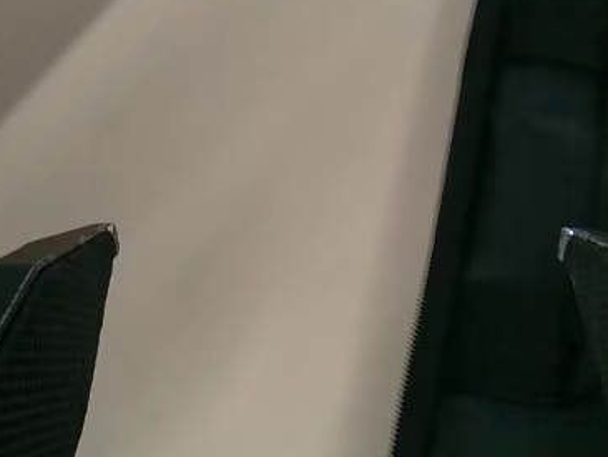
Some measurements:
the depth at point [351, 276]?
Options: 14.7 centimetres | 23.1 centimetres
23.1 centimetres
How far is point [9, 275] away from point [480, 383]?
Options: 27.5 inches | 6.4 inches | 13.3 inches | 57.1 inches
6.4 inches
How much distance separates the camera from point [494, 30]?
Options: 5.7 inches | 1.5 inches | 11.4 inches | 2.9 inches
11.4 inches
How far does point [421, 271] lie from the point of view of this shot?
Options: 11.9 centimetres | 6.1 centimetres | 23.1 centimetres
23.1 centimetres
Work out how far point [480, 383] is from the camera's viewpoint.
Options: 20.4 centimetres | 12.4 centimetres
20.4 centimetres
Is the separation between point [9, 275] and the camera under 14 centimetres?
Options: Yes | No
Yes
